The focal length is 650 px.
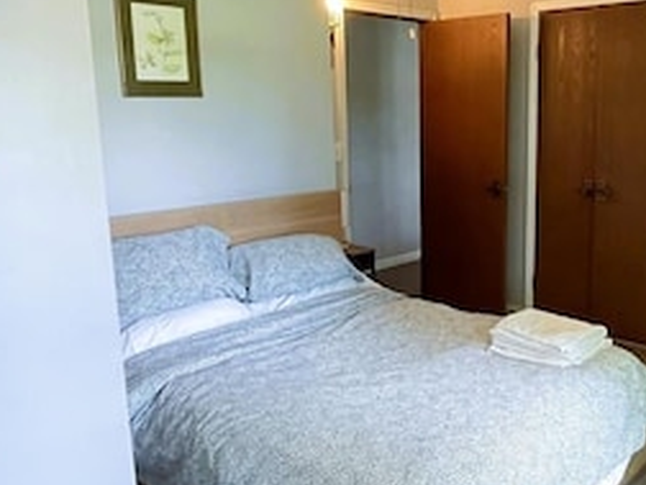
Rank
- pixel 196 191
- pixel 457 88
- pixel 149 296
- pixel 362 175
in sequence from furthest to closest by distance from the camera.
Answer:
pixel 362 175 > pixel 457 88 > pixel 196 191 > pixel 149 296

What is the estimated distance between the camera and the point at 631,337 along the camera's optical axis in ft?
12.1

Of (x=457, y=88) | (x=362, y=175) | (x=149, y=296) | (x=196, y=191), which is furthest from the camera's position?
(x=362, y=175)

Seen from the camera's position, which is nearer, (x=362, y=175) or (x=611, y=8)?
(x=611, y=8)

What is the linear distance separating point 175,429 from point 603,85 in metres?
2.86

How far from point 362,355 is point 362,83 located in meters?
3.47

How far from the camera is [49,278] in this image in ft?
6.06

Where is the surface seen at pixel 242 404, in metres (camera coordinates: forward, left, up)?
(2.17, 0.21, -0.49)

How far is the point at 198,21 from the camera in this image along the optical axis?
10.5ft

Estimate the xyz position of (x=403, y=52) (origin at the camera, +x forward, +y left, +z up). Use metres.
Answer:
(5.62, -0.73, 1.65)

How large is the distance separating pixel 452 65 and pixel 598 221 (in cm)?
142

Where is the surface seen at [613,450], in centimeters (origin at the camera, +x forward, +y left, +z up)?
(201, -95, -69)

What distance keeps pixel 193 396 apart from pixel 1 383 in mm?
610

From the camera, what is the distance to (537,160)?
13.1 feet

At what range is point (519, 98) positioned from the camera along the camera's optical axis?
4.03 m

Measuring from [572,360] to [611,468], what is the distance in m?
0.37

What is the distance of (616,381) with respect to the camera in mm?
2138

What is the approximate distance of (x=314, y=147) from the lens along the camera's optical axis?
145 inches

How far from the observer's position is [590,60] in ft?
11.8

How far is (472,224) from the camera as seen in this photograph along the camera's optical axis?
433 cm

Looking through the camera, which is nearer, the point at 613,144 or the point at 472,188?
the point at 613,144

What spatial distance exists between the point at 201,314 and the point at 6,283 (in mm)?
1112
